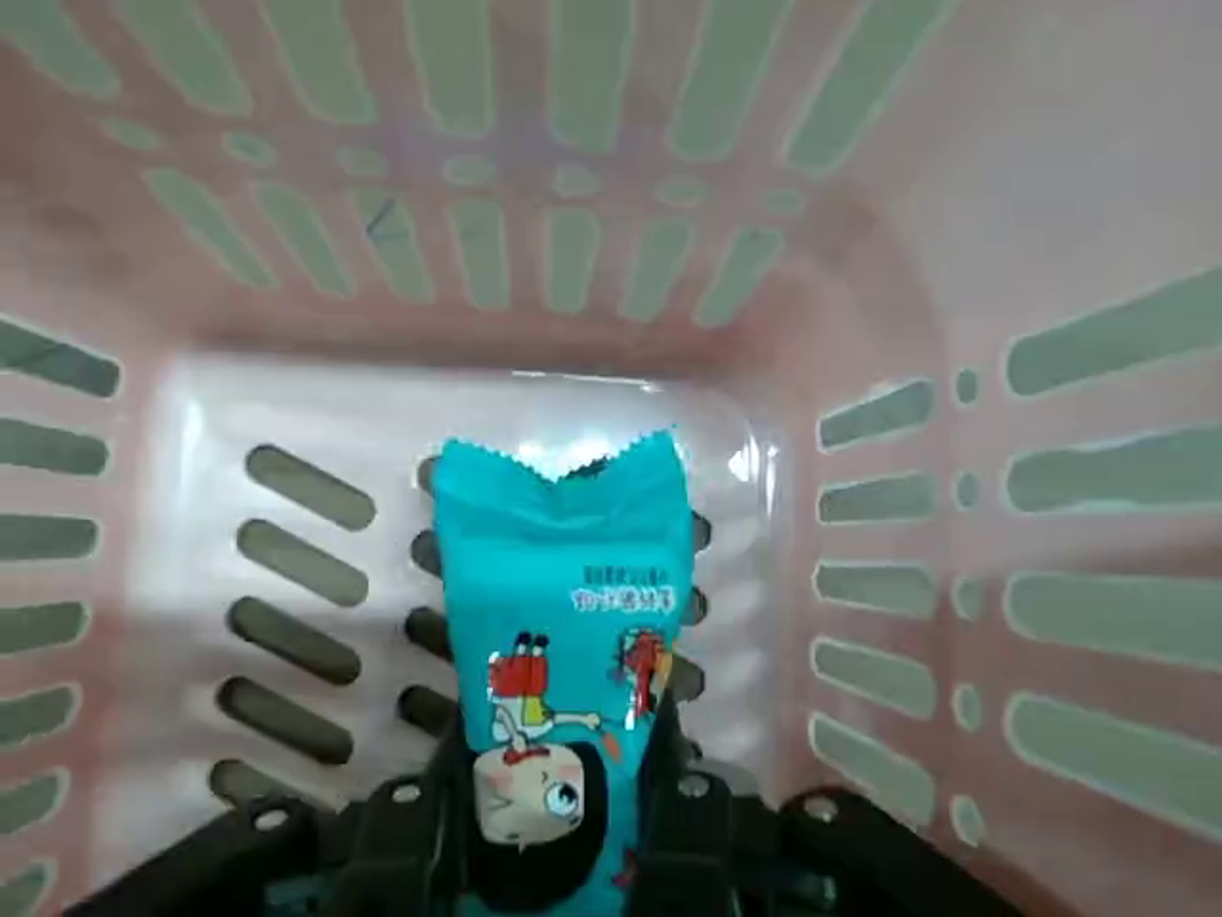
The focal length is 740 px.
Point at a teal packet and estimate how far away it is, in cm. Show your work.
Location: (569, 568)
Opposite edges: (460, 681), (669, 671)
Size in the image = √((669 - 460)² + (681 - 671)²) = 209 px
Physical size ≈ 3.7 cm
Distance = focal length × physical size / size in the image = 740 × 3.7 / 209 = 13.1 cm
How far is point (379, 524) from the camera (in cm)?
17.7
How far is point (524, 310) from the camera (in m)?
0.166
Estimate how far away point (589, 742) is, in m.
0.128
